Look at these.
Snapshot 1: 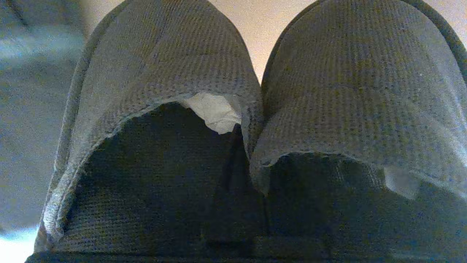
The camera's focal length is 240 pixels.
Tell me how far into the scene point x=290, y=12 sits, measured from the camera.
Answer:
In camera coordinates, point x=290, y=12 has a depth of 12.6 inches.
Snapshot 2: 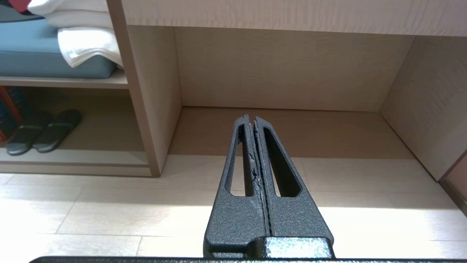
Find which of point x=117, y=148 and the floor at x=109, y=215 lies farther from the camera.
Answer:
Between point x=117, y=148 and the floor at x=109, y=215, the one lying at greater depth is point x=117, y=148.
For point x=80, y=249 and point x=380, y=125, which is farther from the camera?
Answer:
Of the pair point x=80, y=249 and point x=380, y=125, the one farther out is point x=380, y=125.
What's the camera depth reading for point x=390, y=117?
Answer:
Point x=390, y=117 is at a depth of 50.5 inches.
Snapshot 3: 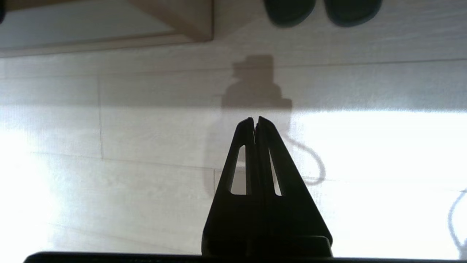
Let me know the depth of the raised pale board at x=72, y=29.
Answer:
The raised pale board at x=72, y=29 appears at a camera distance of 17.8 inches.
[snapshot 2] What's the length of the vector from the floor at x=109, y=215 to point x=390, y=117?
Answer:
The real-world distance between the floor at x=109, y=215 and point x=390, y=117 is approximately 56.1 inches.
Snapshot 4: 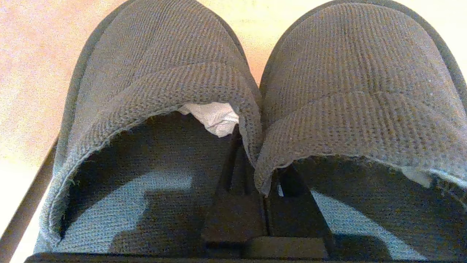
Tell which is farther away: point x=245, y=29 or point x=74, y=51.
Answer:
Of the pair point x=245, y=29 and point x=74, y=51, the one farther out is point x=245, y=29.
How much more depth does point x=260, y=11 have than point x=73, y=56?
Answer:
Along the depth axis, point x=260, y=11 lies beyond point x=73, y=56 by 3.5 inches.
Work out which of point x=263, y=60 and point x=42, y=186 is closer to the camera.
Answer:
From the camera's viewpoint, the closer of point x=263, y=60 and point x=42, y=186 is point x=42, y=186.
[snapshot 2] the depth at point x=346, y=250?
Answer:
Along the camera's viewing axis, point x=346, y=250 is 30.7 inches out.
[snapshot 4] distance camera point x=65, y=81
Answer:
Relative to the camera, point x=65, y=81 sits at a depth of 7.4 inches.
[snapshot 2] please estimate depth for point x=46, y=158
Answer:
The distance from the camera to point x=46, y=158 is 36.9 inches.
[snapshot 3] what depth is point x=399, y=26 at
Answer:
In camera coordinates, point x=399, y=26 has a depth of 14.2 inches.
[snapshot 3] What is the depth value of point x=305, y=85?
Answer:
Point x=305, y=85 appears at a camera distance of 16.2 inches.
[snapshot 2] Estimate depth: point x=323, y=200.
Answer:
Seen from the camera, point x=323, y=200 lies at a depth of 36.5 inches.
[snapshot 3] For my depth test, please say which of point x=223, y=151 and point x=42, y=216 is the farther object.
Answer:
Ranking point x=223, y=151 and point x=42, y=216 by depth, the farther comes out as point x=42, y=216.
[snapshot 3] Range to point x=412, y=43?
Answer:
Looking through the camera, point x=412, y=43 is about 14.1 inches away.
